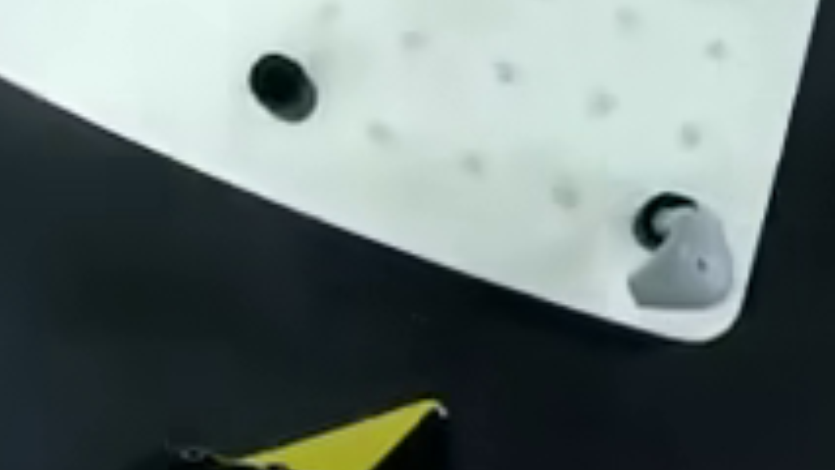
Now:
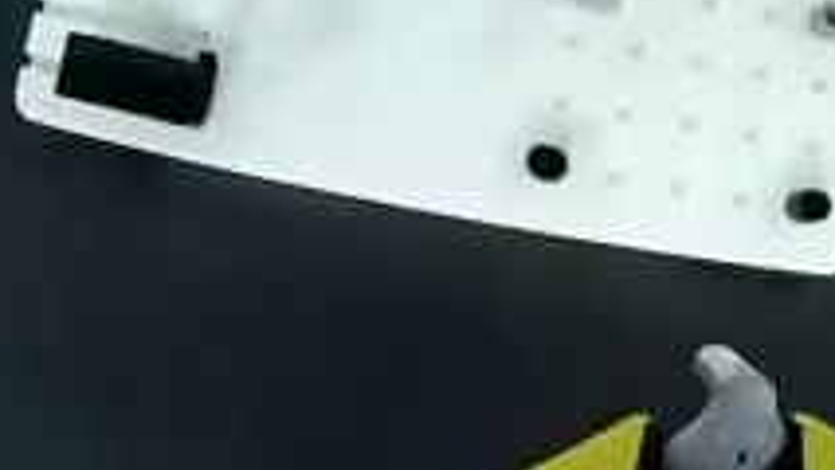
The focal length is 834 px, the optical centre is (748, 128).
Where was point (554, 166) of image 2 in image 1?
[292, 94]
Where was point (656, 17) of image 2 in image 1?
out of view
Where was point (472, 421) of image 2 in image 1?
[135, 456]
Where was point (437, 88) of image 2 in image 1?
out of view
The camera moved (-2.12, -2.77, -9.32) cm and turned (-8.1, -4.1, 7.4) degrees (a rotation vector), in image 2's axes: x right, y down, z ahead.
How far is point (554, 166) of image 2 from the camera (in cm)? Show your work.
Match in image 1: (292, 94)
Lens distortion: too large to triangulate
Depth ~ 23.8 cm
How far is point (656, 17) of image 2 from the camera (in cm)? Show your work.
Match in image 1: out of view, so can't triangulate
Depth ~ 25.9 cm
